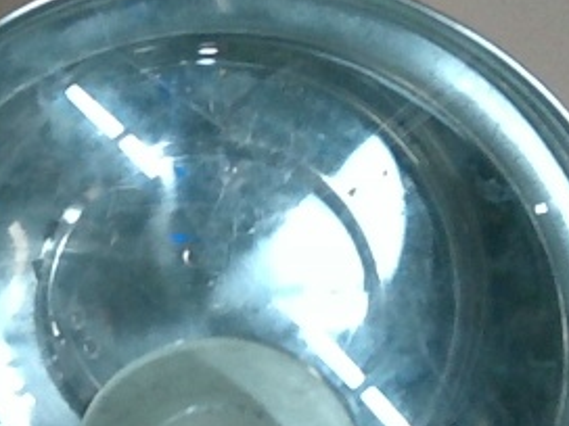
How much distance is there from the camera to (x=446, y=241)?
27.5 centimetres

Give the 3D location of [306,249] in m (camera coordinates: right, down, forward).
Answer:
(0.007, 0.014, 0.304)

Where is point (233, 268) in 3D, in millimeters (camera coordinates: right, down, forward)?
(-20, 21, 304)

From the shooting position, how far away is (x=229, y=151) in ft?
0.919

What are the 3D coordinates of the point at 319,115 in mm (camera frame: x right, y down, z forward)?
(10, -30, 262)

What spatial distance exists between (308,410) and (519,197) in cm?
8.7

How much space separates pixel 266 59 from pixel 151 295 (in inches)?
4.36

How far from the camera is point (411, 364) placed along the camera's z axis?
29.7 centimetres

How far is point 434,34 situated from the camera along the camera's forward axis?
21.1 cm

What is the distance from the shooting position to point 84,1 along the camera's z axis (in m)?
0.198

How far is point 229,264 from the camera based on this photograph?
11.94 inches

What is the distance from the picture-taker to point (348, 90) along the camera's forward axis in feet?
0.794

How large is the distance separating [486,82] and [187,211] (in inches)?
4.72

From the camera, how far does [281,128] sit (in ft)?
0.891

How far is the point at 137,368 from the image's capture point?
0.628 ft

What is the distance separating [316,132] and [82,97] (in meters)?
0.079

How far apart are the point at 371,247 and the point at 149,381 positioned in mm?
131

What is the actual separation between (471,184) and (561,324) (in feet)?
0.153
